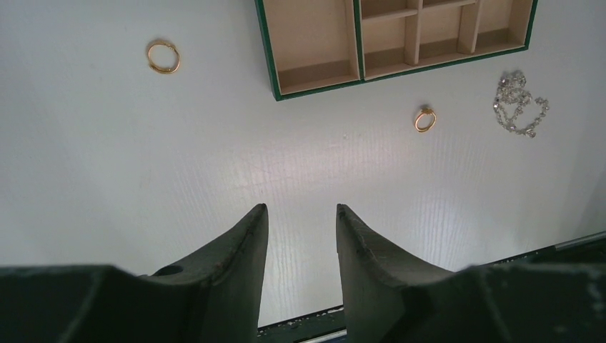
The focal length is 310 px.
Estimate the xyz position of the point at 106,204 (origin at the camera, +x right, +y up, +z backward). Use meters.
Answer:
(-0.169, -0.027, -0.261)

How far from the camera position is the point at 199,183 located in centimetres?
27.1

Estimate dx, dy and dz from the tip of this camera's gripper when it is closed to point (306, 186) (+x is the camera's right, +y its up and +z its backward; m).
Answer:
(0.003, 0.004, -0.148)

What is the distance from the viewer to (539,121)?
0.325m

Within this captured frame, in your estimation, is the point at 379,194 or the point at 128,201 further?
the point at 379,194

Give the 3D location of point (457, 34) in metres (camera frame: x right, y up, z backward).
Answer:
(0.127, 0.115, -0.253)

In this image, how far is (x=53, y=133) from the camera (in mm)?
226

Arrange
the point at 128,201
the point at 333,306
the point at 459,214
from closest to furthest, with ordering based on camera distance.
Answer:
the point at 128,201, the point at 459,214, the point at 333,306

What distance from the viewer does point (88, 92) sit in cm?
21.8

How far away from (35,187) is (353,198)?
0.275 m

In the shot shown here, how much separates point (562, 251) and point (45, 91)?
0.633m

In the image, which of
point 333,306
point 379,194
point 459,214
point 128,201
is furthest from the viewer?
point 333,306

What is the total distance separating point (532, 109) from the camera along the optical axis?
1.030 ft

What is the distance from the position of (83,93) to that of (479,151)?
36.3 centimetres

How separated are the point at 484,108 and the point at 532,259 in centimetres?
28.2

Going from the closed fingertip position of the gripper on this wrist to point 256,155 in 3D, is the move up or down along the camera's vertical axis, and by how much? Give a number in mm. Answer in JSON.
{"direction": "up", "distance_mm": 33}

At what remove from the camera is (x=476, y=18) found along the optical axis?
9.28 inches

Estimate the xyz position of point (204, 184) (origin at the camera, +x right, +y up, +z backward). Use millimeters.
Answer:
(-89, -10, -273)

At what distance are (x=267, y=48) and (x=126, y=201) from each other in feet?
0.582

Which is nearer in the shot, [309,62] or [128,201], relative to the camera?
[309,62]

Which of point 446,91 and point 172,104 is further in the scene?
point 446,91

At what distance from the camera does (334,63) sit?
0.242 m

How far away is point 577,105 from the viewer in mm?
325

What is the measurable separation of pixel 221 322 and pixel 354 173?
0.818 feet

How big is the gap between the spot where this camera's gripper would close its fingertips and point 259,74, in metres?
0.134

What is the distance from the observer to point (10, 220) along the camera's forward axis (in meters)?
0.249

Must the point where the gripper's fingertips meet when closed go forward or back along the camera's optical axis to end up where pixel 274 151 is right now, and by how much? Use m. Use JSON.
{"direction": "forward", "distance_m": 0.123}
